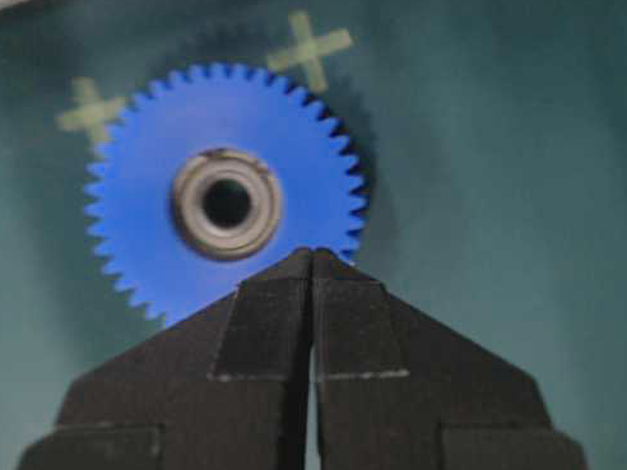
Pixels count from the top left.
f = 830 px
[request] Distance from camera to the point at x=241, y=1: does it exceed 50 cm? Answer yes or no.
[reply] No.
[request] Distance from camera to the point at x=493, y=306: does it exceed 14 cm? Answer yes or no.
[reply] Yes.
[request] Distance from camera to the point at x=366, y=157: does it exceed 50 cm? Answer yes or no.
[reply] No.
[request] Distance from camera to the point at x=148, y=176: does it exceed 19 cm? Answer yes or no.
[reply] Yes.
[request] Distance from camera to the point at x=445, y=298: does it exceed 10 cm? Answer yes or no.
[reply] Yes.
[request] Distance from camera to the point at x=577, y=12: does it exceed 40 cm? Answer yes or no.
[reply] No.
